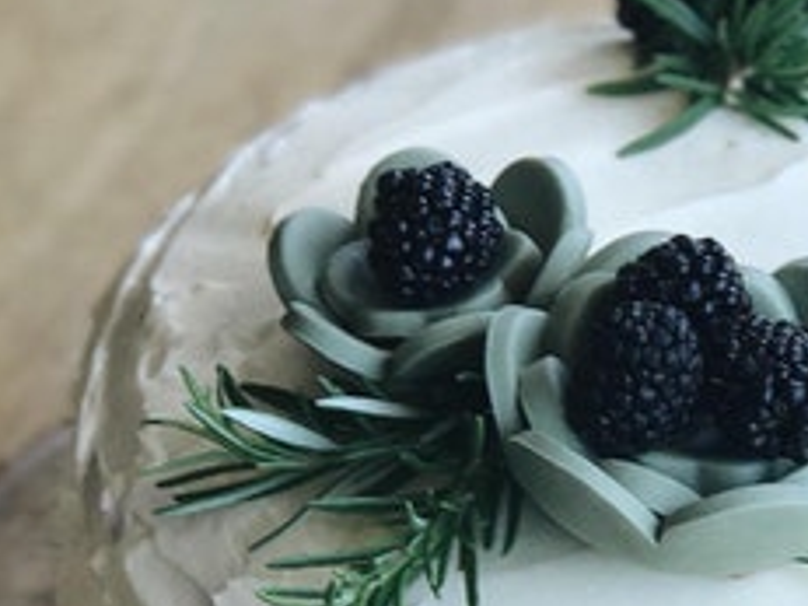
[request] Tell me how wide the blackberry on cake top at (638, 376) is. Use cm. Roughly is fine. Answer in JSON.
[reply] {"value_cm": 2}
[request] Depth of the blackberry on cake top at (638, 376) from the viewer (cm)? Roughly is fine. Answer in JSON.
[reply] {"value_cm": 79}
